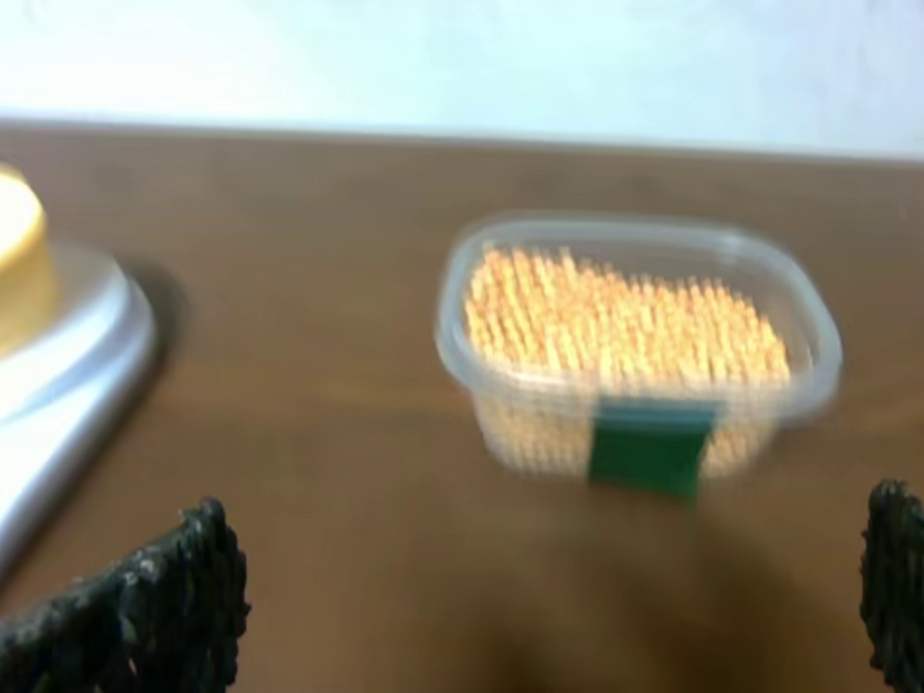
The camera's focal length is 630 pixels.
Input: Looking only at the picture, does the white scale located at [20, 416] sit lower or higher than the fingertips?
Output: Higher.
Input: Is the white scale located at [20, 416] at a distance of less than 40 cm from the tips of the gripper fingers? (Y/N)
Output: Y.
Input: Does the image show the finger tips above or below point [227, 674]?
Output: Above.
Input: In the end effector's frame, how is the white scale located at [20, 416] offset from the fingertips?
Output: 21.3 cm to the left; 6.1 cm down; 14.4 cm forward.
